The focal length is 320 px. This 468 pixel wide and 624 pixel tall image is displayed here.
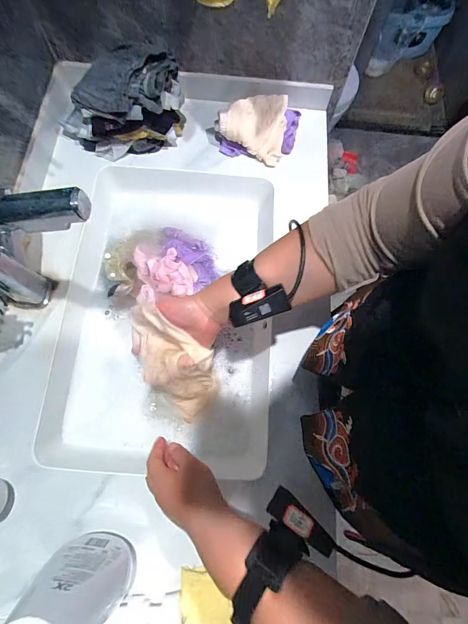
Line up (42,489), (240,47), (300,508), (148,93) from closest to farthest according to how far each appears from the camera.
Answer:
(300,508) → (42,489) → (148,93) → (240,47)

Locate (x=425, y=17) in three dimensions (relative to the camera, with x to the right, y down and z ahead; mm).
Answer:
(1026, -1581, 1720)

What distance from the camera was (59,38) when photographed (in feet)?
1.911

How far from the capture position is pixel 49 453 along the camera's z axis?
1.552 ft

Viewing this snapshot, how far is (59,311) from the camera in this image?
531 mm

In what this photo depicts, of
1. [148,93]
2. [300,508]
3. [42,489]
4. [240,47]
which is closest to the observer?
[300,508]

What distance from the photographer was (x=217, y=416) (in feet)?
1.772

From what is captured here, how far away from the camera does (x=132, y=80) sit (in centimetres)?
51.4

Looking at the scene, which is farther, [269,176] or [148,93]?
[269,176]

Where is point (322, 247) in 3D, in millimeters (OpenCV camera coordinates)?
(100, -73, 361)

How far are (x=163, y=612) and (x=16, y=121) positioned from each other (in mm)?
748

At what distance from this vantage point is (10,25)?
489 mm

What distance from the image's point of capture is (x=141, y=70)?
1.681 feet

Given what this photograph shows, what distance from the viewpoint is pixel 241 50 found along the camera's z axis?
0.588 metres

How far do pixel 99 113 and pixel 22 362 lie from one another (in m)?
0.430

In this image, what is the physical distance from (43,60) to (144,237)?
1.160 feet

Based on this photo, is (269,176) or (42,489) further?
(269,176)

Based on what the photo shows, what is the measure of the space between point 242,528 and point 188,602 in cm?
18.6

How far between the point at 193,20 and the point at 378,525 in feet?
2.527

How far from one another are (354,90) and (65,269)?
1.256m

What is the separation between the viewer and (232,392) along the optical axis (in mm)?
552

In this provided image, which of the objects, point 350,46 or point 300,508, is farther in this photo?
point 350,46

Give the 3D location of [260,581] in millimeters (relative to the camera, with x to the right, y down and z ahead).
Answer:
(23, 235, 279)
